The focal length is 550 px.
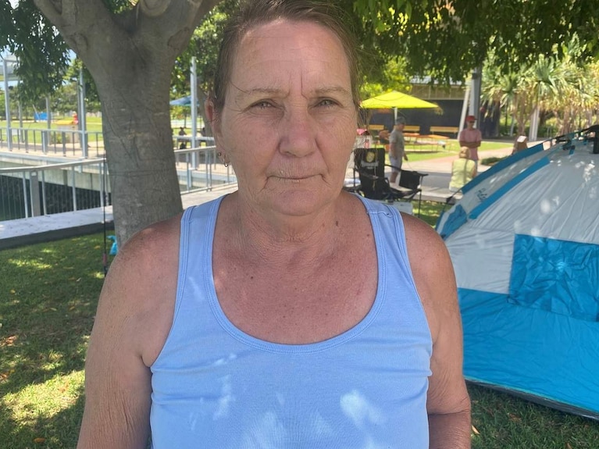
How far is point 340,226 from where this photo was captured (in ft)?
4.68

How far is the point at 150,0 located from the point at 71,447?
2.64 metres

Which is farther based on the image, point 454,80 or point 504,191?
point 454,80

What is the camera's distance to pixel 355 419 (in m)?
1.20

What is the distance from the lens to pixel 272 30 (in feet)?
4.02

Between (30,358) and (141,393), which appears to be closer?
(141,393)

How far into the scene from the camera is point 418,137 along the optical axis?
1326 inches

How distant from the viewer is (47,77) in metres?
4.48

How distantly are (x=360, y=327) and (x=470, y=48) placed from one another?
18.0 feet

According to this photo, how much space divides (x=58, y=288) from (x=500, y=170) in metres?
4.86

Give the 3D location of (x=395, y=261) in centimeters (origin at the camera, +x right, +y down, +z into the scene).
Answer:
(23, 9, 136)

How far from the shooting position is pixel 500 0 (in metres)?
4.69

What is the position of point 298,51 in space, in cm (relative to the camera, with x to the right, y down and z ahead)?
(0, -38, 121)

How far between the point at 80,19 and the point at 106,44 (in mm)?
171

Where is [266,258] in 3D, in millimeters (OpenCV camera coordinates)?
(-80, 82, 1348)

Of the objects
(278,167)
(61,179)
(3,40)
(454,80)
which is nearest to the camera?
(278,167)

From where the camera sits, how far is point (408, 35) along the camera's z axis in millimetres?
5801

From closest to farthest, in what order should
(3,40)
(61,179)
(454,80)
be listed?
(3,40) → (454,80) → (61,179)

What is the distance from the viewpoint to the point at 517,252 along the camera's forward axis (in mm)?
4050

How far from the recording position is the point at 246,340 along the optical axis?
121cm

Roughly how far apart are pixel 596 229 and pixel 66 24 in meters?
3.55

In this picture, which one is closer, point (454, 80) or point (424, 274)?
point (424, 274)

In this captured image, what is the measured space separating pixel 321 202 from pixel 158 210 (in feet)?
6.90
